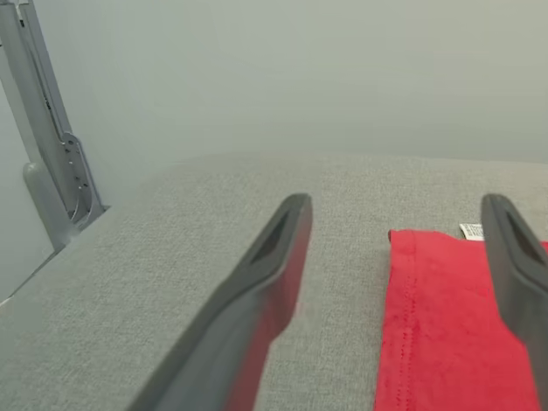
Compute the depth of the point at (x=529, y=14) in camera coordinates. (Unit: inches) ~22.3 in
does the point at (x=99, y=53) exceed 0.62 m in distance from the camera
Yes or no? Yes
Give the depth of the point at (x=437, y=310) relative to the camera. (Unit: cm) ~23.7 cm
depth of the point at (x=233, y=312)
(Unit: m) ~0.077 m
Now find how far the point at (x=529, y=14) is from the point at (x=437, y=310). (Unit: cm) ~56.2 cm
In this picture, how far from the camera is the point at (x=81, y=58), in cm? ~80.5 cm
